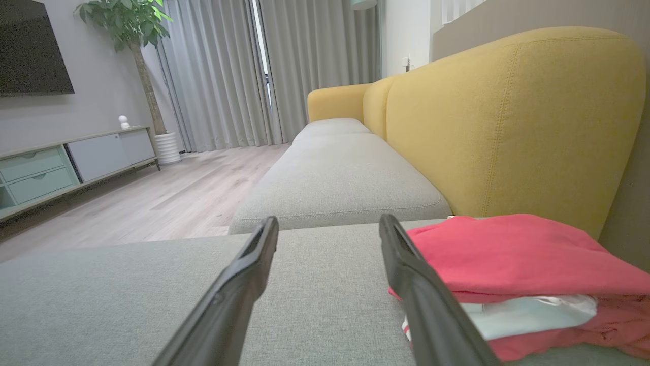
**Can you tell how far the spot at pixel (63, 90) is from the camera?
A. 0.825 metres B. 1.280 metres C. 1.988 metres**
C

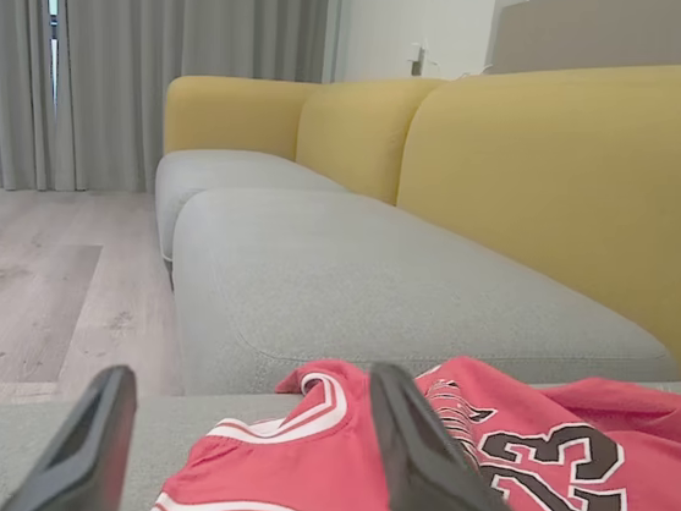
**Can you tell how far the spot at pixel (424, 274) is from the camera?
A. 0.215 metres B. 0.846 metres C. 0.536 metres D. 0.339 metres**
B

